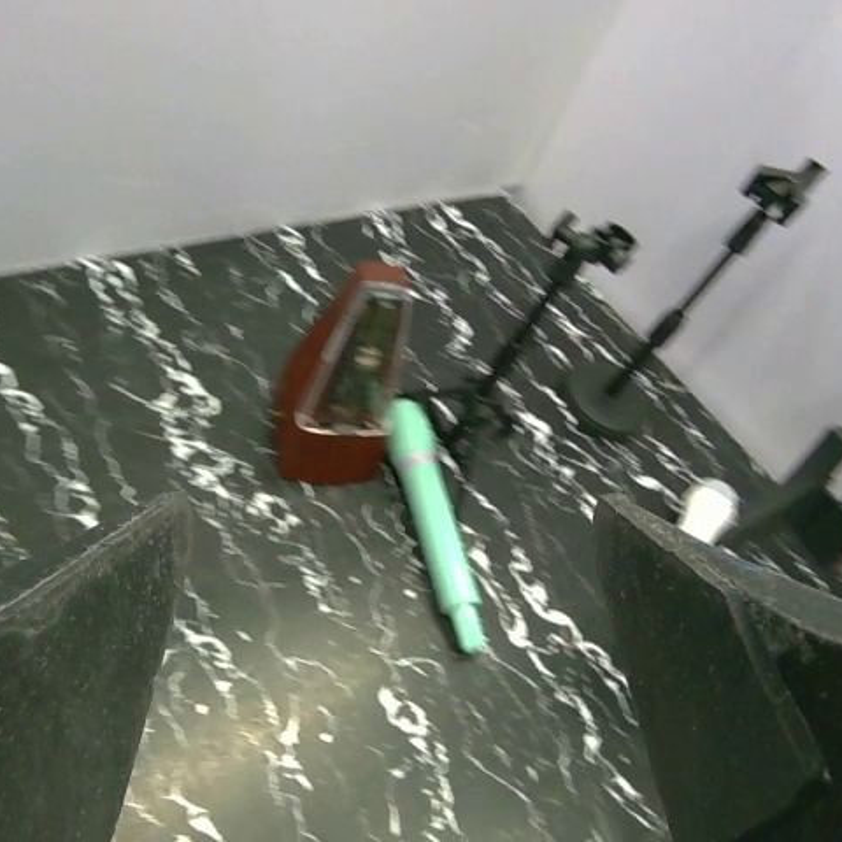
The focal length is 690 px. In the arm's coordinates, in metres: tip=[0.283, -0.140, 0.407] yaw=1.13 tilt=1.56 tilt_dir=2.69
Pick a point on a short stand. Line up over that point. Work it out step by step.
Short stand: at (509, 353)
Spot straight below the gripper: (186, 819)
Gap right in the picture ≈ 0.182 m
Gap up in the picture ≈ 0.326 m
Picture right, in the arm's axes = (cos(yaw), sin(yaw)) = (cos(1.13), sin(1.13)) = (0.427, 0.904)
Picture up, in the arm's axes = (-sin(yaw), cos(yaw)) = (-0.904, 0.427)
Move = gap right × picture right + gap up × picture up = 0.182 × (0.427, 0.904) + 0.326 × (-0.904, 0.427) = (-0.217, 0.304) m
Target = tip + move = (0.283, -0.140) + (-0.217, 0.304) = (0.066, 0.164) m
Length of the move = √((-0.217)² + 0.304²) = 0.374 m
Already lined up (within 0.02 m)? 0.374 ≥ 0.02, so no
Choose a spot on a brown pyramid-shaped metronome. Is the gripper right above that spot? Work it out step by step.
Brown pyramid-shaped metronome: at (346, 372)
Spot straight below the gripper: (186, 819)
Gap right in the picture ≈ 0.054 m
Gap up in the picture ≈ 0.294 m
Picture right, in the arm's axes = (cos(yaw), sin(yaw)) = (cos(1.13), sin(1.13)) = (0.427, 0.904)
Picture up, in the arm's axes = (-sin(yaw), cos(yaw)) = (-0.904, 0.427)
Move = gap right × picture right + gap up × picture up = 0.054 × (0.427, 0.904) + 0.294 × (-0.904, 0.427) = (-0.243, 0.174) m
Target = tip + move = (0.283, -0.140) + (-0.243, 0.174) = (0.040, 0.034) m
Length of the move = √((-0.243)² + 0.174²) = 0.299 m
Lined up (within 0.02 m)? 0.299 ≥ 0.02, so no
